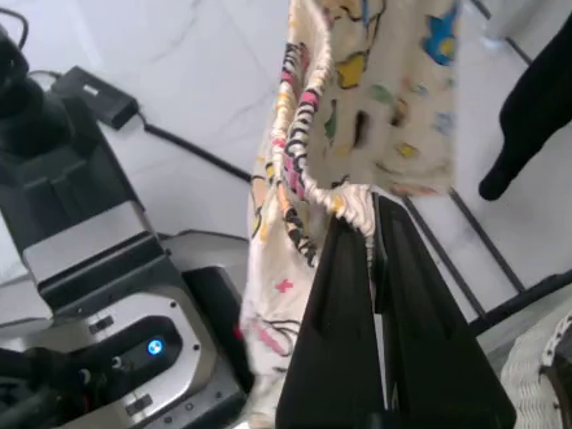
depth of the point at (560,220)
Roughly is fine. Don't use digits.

forty-six inches

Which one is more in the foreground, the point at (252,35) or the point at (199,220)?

the point at (199,220)

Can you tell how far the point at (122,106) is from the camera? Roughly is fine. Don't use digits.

forty-seven inches

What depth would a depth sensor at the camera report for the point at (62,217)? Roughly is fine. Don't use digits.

twenty-two inches

